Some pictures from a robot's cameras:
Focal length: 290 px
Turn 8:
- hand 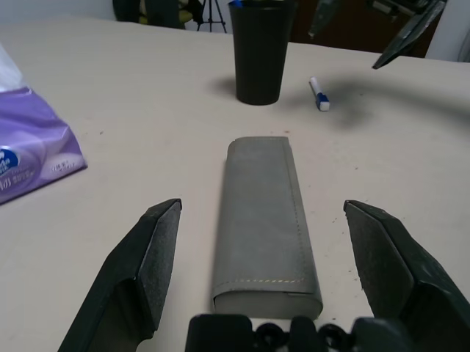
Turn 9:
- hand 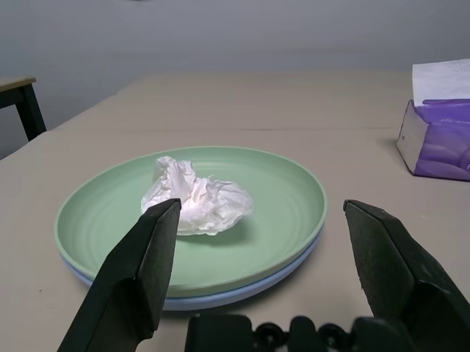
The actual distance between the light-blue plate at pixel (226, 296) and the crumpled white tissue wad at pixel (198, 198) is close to 7 centimeters.
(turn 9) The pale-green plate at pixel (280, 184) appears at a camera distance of 24 centimeters.
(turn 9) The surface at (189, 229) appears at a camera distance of 18 centimeters.
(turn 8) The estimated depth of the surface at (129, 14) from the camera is 145 centimeters.
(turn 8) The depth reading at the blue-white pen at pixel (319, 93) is 38 centimeters.
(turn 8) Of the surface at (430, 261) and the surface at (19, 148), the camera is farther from the surface at (19, 148).
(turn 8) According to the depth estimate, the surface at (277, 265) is 15 centimeters from the camera.
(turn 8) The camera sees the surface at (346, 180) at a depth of 25 centimeters.
